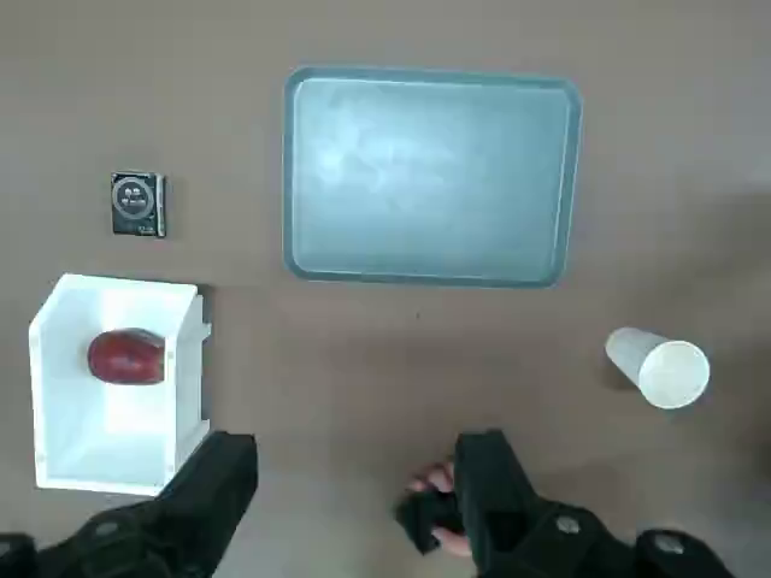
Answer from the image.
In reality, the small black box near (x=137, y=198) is 58 mm wide.
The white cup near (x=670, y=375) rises 130 mm from the table.
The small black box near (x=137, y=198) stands 24 mm high.
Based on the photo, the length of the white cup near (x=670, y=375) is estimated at 113 mm.
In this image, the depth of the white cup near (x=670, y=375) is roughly 482 mm.
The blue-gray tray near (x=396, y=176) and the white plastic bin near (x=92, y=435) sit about 506 mm from each other.
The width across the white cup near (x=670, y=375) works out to 67 mm.
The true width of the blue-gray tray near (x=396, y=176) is 250 mm.
